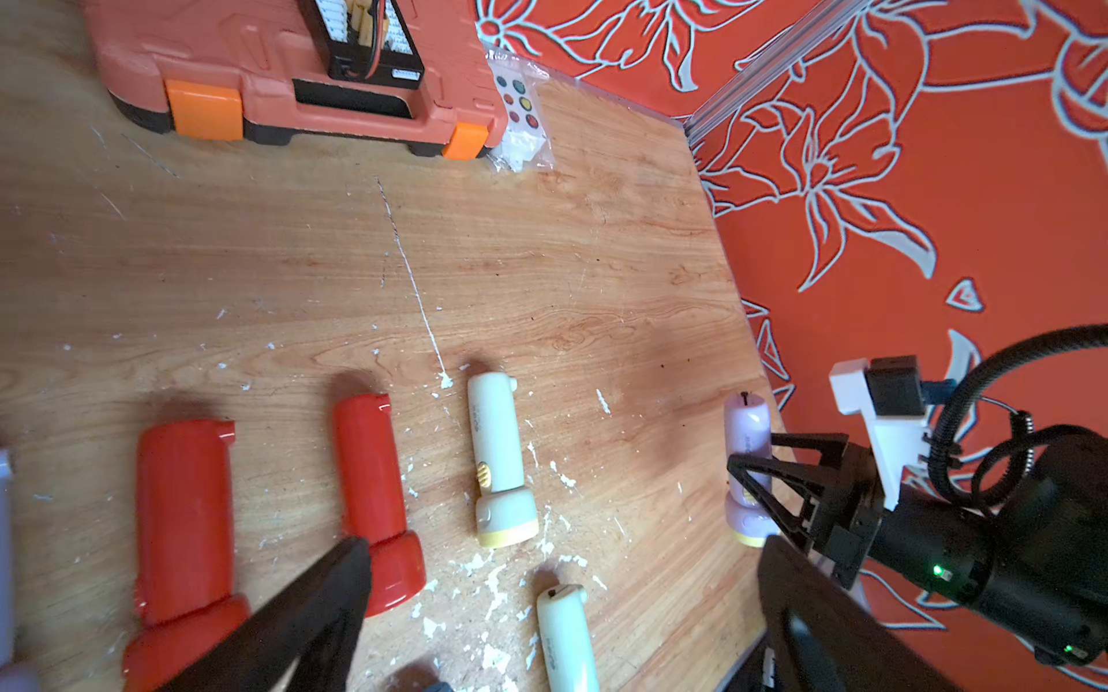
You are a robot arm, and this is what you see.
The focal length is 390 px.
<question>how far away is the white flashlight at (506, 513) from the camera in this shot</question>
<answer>Estimated at 27.9 cm.</answer>
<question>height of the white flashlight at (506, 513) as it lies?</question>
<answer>It's 4.5 cm tall.</answer>
